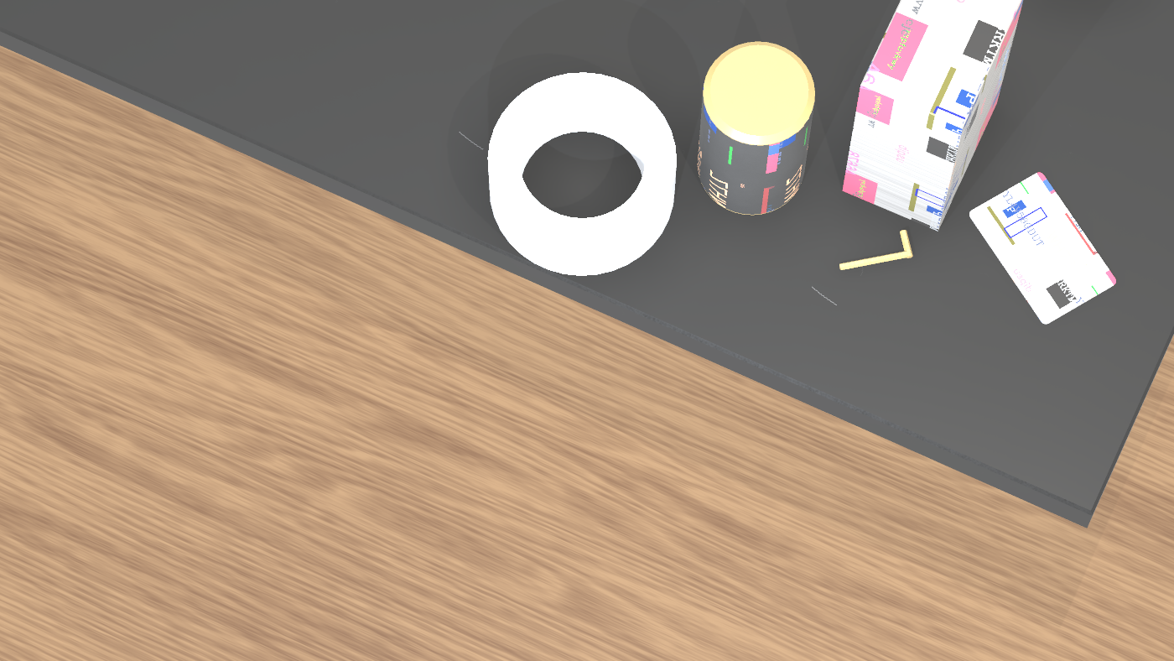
Tell me how far into the scene the surface at (966, 143) sits, measured from the camera.
~7.8 feet
From this vantage point, how far off is the hex key at (883, 257)?
~8.1 feet
How much distance lies between the can at (755, 127) and the hex key at (883, 257), point to point?
~0.5 feet
What's the camera's distance to the can at (755, 127)?
~7.7 feet
how far is it the card at (1042, 247) to the surface at (463, 5)
~1.3 feet
Pick the nearer of the card at (1042, 247) and the surface at (726, 483).
the card at (1042, 247)
